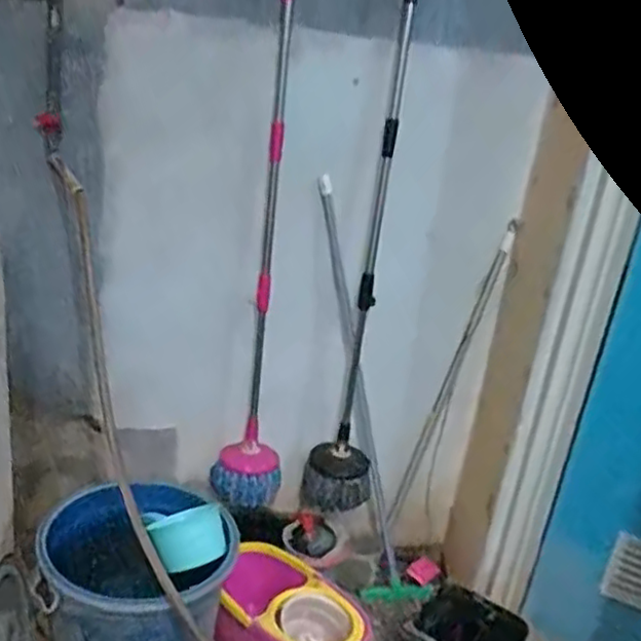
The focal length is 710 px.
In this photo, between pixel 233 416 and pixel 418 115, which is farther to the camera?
pixel 233 416

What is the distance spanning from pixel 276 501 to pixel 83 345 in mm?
671

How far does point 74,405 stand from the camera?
1.848 meters

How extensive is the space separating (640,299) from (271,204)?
889 millimetres

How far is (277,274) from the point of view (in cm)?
191.4

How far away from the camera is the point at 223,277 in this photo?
2.010 meters

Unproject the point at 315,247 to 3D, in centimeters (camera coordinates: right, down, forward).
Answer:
(-1.4, -19.1, 189.1)

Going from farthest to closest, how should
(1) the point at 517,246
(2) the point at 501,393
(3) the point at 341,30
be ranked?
(2) the point at 501,393 > (1) the point at 517,246 > (3) the point at 341,30

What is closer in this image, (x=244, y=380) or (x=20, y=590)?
(x=20, y=590)

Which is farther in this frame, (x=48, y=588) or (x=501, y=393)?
(x=501, y=393)

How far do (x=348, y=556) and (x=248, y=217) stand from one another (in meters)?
1.006

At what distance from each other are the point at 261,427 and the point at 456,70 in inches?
40.64

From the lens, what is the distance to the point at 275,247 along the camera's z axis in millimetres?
1898

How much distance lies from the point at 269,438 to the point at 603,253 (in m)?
0.977

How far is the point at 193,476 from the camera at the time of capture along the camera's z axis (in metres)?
2.102

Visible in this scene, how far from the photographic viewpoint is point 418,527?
2174 mm

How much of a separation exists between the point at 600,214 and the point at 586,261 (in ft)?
0.353

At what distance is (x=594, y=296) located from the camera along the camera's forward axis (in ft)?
5.323

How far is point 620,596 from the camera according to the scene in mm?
1729

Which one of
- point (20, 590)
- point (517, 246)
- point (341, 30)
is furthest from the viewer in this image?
point (517, 246)

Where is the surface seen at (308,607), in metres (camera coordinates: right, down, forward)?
(-0.029, 0.709, 1.719)

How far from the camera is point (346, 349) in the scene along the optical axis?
76.67 inches

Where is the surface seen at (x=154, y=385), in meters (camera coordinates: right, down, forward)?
(-0.474, 0.186, 1.995)
